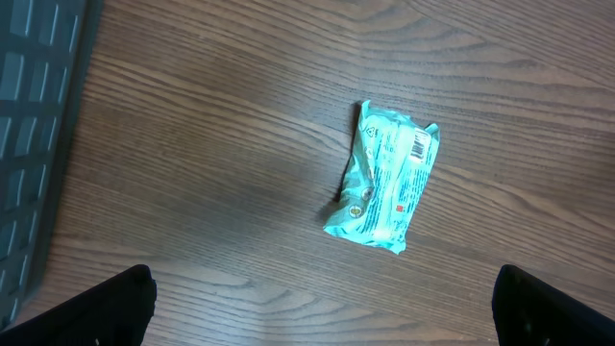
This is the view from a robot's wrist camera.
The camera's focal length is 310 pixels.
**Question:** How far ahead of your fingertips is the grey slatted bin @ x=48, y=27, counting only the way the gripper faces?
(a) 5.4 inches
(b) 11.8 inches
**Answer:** a

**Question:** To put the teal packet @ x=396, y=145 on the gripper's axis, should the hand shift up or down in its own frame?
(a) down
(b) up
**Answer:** a

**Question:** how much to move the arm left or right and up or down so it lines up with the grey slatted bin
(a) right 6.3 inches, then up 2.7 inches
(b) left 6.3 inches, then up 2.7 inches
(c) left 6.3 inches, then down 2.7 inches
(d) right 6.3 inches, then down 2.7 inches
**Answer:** b

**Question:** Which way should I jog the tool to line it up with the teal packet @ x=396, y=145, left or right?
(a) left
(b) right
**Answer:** b

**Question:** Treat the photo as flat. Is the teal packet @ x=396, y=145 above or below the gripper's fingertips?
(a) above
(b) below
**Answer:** a

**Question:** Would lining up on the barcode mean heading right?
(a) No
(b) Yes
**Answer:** b

